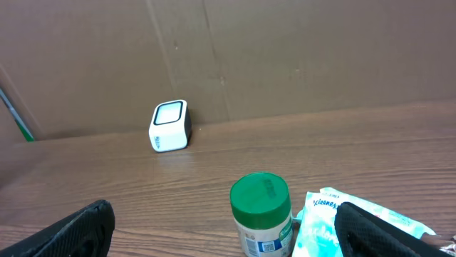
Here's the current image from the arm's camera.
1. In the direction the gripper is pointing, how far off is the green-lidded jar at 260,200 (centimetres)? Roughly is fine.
Close to 11 centimetres.
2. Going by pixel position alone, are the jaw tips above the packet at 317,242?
Yes.
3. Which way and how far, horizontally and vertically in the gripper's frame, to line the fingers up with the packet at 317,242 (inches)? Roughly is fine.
Move 4 inches right and 5 inches down.
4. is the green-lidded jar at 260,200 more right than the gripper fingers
yes
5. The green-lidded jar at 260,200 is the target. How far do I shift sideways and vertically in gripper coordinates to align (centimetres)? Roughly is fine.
You'd move 3 centimetres right and 10 centimetres down.
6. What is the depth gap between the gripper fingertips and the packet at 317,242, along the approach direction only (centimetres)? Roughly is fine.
That'd be 9 centimetres.
